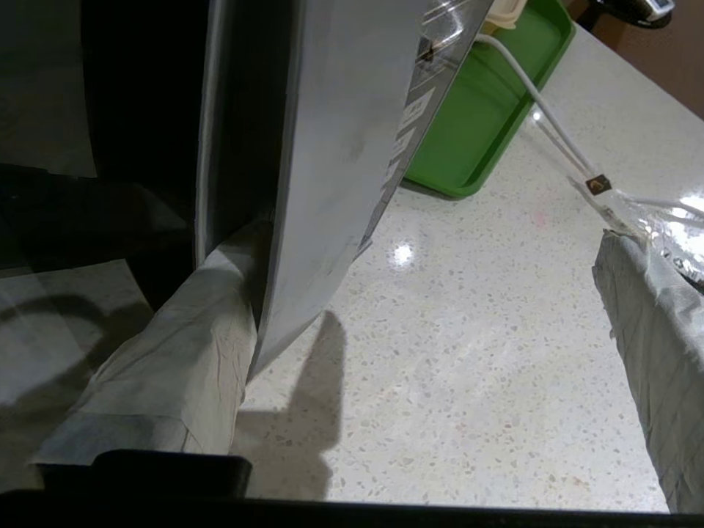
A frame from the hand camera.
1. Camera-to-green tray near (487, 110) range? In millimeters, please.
398 mm
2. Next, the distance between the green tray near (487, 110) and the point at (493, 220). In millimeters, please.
113 mm
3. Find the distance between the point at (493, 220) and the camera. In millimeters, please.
346 mm
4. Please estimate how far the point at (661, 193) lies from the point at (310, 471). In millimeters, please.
412 mm
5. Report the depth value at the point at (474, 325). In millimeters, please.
297 mm
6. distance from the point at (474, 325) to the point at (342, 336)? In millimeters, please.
87 mm
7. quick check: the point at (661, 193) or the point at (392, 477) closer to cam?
The point at (392, 477)
